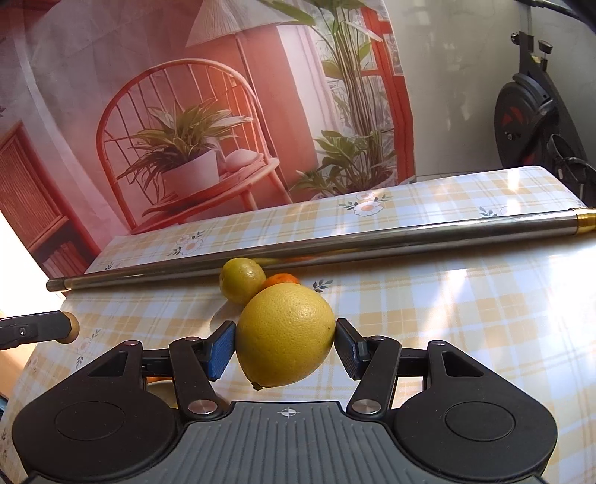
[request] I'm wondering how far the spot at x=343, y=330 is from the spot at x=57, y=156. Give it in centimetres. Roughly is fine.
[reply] approximately 71 centimetres
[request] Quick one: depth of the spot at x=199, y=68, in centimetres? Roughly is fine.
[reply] approximately 49 centimetres
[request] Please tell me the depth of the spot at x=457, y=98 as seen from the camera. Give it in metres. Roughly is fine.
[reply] approximately 0.93 metres
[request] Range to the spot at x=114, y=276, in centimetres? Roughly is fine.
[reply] approximately 39 centimetres
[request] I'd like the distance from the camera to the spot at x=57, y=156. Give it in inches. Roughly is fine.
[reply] approximately 18 inches
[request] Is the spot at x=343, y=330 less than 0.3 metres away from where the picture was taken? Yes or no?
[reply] yes
